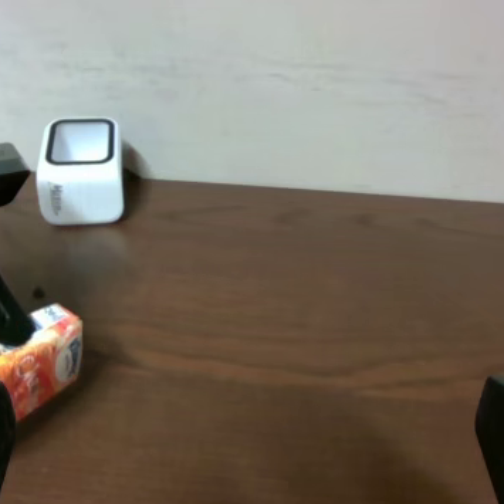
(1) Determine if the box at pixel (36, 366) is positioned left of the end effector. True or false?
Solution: True.
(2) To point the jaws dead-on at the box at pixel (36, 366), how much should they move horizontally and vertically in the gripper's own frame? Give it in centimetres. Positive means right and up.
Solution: -11.1, -8.9
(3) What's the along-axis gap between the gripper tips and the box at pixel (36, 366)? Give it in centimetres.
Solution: 12.9
